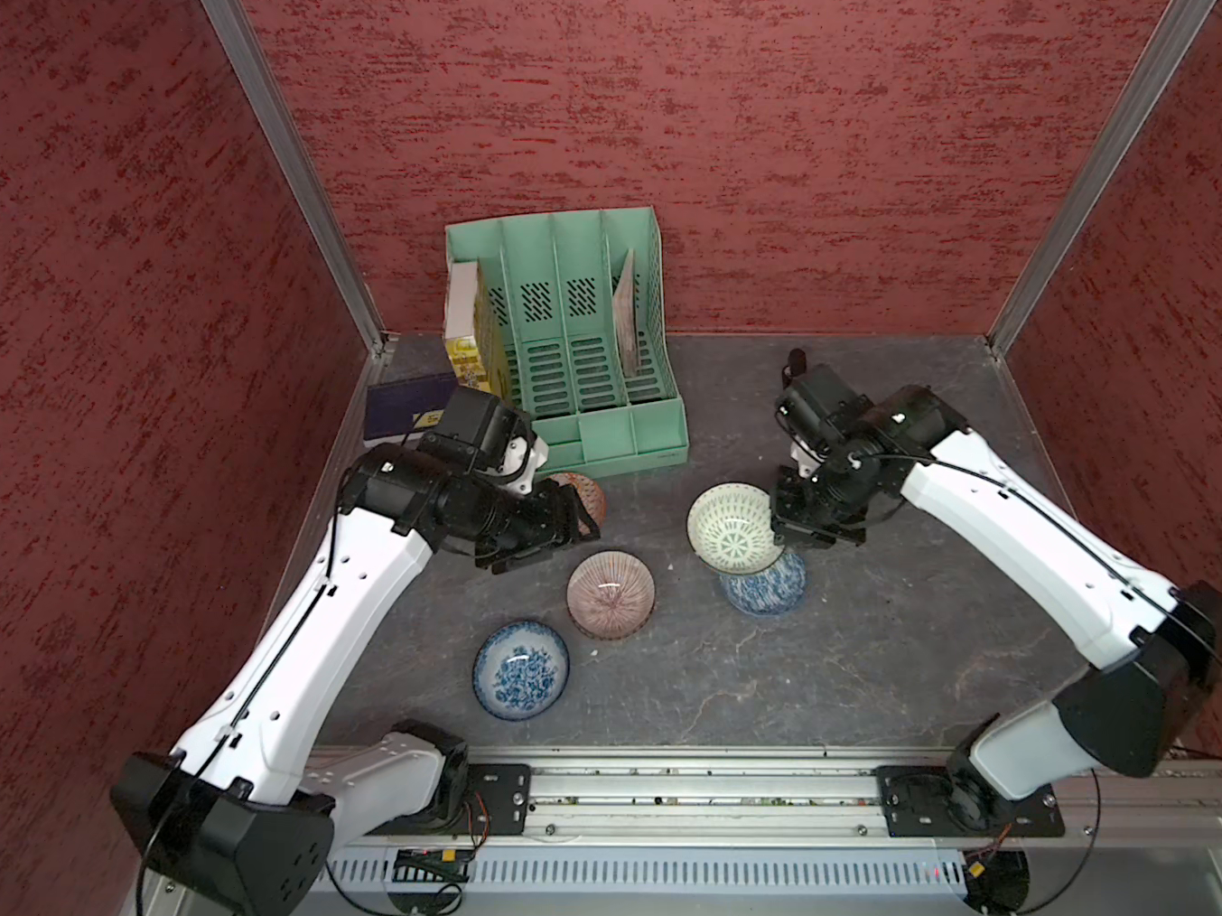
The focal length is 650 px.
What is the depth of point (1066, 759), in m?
0.541
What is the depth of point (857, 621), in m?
0.897
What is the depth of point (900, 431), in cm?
52.3
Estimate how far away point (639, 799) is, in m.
0.767
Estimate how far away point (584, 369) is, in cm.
119.0
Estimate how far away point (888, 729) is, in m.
0.811
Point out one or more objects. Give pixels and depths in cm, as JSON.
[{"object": "pink brown striped bowl", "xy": [611, 593], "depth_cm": 88.9}, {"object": "aluminium mounting rail", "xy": [584, 802], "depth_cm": 76.7}, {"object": "thin book in organizer", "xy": [629, 333], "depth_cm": 112.5}, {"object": "blue floral rimmed bowl", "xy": [521, 669], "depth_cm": 83.9}]
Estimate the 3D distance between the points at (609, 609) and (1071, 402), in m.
0.815
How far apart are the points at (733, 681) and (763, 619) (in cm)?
9.2
